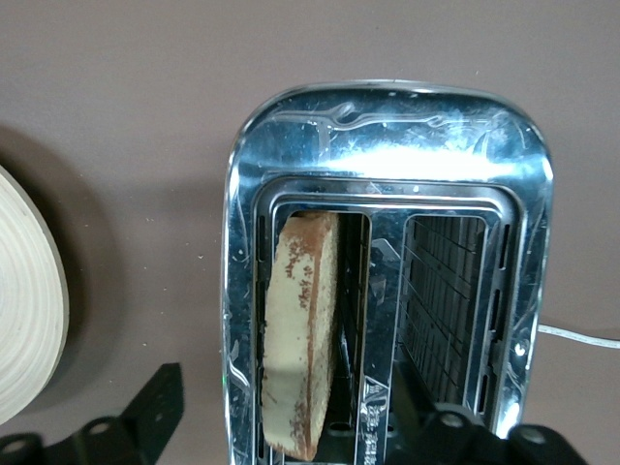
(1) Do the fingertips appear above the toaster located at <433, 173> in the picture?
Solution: No
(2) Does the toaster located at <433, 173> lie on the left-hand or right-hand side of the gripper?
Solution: Right
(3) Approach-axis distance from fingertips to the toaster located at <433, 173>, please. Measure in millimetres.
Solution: 7 mm
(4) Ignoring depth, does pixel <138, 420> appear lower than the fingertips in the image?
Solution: Yes
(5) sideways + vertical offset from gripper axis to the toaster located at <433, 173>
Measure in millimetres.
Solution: 63 mm to the right, then 85 mm up
